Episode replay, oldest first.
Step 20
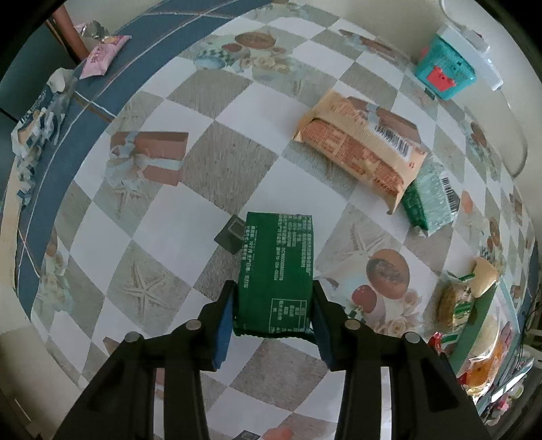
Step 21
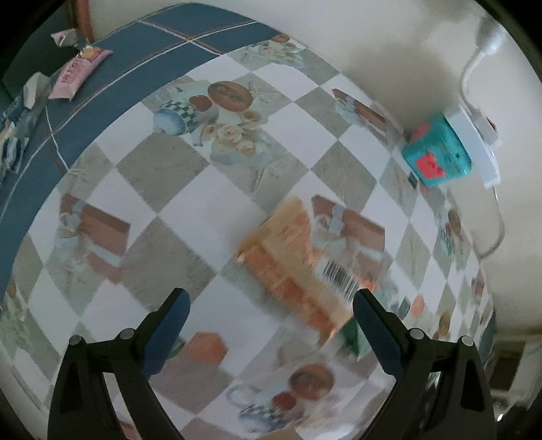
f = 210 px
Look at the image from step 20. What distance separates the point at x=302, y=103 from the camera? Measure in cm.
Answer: 16.6
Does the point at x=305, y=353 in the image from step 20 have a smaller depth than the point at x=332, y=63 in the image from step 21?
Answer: yes
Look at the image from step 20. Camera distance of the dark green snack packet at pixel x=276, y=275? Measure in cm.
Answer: 10.7
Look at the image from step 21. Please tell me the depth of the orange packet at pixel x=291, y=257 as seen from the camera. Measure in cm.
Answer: 13.5
